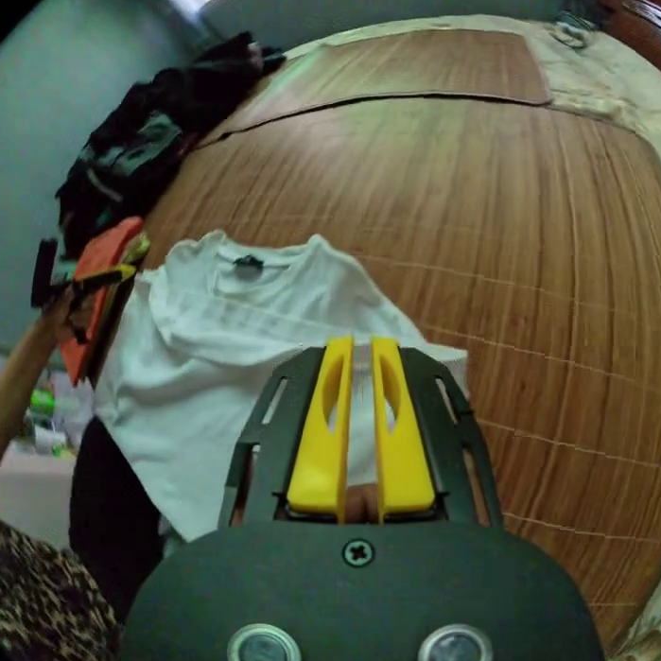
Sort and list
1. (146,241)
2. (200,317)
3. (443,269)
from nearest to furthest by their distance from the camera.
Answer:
(443,269)
(200,317)
(146,241)

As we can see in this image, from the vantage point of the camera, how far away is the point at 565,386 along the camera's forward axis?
0.157 meters

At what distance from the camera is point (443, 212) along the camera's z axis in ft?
0.852

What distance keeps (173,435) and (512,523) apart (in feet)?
1.316

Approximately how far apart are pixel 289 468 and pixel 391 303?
0.208m

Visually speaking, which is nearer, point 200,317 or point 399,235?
point 399,235

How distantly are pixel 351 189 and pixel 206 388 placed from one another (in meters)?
0.315

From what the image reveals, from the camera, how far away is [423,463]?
0.063 metres

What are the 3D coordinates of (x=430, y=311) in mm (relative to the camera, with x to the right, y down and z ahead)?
(92, -19, 231)

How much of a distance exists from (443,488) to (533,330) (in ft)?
0.657

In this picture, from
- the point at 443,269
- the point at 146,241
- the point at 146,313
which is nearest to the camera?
the point at 443,269

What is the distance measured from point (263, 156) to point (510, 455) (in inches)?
23.76

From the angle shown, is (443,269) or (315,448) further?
(443,269)

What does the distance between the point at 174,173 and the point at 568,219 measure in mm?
969

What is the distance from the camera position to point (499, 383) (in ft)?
0.607

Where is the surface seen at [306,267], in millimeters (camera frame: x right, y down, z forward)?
(-28, -72, 296)

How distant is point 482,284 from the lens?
0.715 feet

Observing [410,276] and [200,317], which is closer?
[410,276]

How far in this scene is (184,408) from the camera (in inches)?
12.54

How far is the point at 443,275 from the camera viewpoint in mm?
237

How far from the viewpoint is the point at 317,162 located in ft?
1.241

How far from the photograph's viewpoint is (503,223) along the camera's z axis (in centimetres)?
22.7

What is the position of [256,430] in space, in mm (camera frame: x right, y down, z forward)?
(-24, 31, 77)
